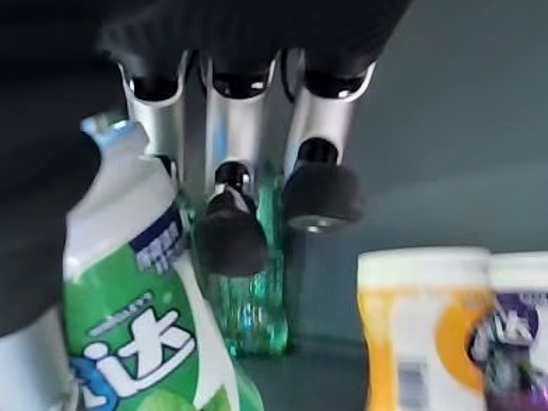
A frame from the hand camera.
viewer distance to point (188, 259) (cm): 10
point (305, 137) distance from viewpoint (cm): 13
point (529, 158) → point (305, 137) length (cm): 27
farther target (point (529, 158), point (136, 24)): point (529, 158)
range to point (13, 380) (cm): 7
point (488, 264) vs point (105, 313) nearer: point (105, 313)
